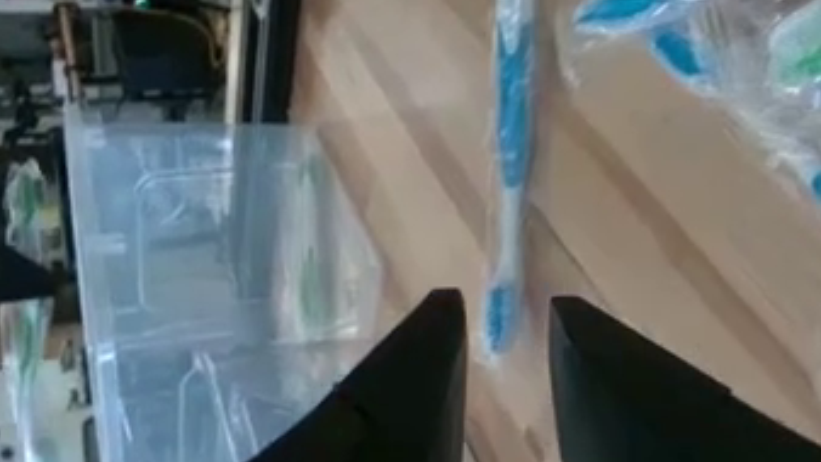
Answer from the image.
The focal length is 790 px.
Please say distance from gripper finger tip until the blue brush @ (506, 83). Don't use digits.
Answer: Eighteen centimetres.
